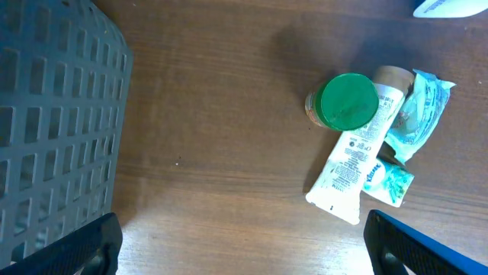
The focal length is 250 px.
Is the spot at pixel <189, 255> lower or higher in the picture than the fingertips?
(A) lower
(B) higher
A
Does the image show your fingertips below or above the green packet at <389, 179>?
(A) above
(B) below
B
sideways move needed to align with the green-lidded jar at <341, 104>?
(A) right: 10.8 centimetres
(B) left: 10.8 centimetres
A
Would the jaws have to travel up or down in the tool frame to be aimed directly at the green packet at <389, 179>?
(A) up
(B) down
B
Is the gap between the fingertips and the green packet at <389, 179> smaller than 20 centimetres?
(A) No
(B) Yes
A
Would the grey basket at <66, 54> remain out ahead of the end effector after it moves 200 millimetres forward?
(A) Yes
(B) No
B
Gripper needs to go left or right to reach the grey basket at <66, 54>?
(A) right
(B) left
B
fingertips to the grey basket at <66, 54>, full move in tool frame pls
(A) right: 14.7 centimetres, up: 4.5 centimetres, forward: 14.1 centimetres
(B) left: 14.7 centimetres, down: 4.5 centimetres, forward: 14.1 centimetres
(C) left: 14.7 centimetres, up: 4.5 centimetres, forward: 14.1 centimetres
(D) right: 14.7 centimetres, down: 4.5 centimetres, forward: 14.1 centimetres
C
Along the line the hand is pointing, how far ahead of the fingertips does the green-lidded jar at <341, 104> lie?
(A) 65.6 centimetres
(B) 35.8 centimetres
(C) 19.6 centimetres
C
